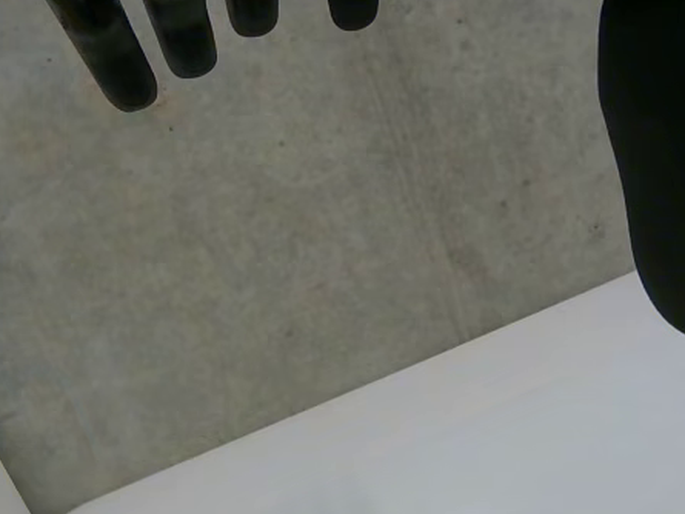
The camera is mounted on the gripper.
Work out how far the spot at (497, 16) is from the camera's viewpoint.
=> About 712 mm.
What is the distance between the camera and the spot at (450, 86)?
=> About 720 mm.
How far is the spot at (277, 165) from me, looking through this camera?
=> About 706 mm.
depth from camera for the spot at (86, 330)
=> About 707 mm.
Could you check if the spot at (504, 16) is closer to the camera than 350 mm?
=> No.
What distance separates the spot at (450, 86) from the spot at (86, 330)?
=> About 513 mm.
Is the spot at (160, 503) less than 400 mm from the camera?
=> No.
